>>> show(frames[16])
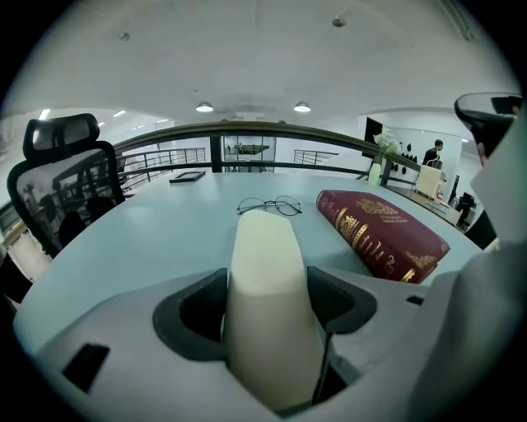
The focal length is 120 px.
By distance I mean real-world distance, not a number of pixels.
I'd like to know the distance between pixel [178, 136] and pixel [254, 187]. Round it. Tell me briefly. The straight-line distance between pixel [178, 136] and pixel [254, 187] is 60 cm.
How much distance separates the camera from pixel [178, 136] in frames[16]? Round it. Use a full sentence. The camera is separated from pixel [178, 136] in frames[16] by 56 cm.
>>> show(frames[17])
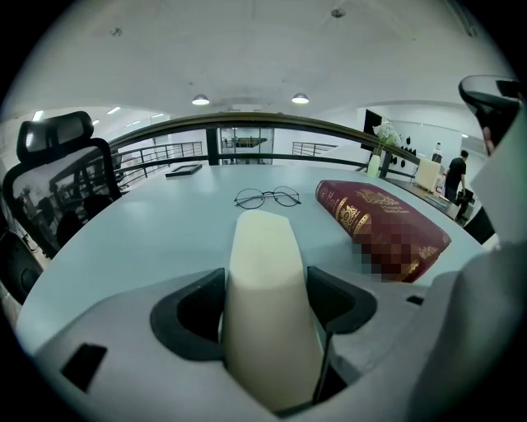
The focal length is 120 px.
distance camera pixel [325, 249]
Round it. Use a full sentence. From where the picture was taken, pixel [325, 249] is about 14 cm away.
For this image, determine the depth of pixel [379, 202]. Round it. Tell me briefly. The depth of pixel [379, 202] is 16 cm.
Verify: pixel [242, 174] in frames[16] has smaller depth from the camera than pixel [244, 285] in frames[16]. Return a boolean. False
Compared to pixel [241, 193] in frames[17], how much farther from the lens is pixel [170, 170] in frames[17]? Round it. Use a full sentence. The camera's distance to pixel [170, 170] in frames[17] is greater than its distance to pixel [241, 193] in frames[17] by 17 cm.
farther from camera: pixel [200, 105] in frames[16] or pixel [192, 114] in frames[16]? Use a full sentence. Measured from the camera, the farther of pixel [200, 105] in frames[16] and pixel [192, 114] in frames[16] is pixel [192, 114] in frames[16].
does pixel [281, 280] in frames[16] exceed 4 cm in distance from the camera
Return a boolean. True
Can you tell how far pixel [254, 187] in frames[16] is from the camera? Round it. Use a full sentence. In camera coordinates, pixel [254, 187] in frames[16] has a depth of 39 cm.
